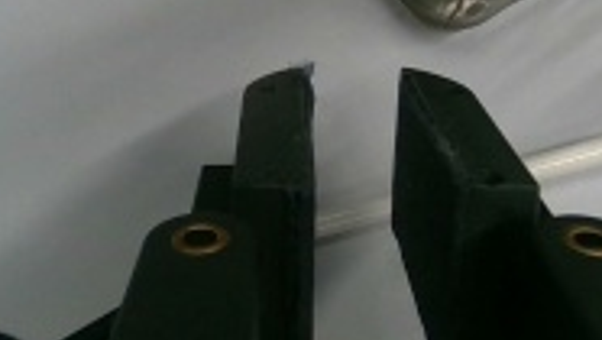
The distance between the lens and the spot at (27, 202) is 0.119 meters.
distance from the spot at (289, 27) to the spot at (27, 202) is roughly 0.058 meters
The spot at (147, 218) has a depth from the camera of 0.121 meters.
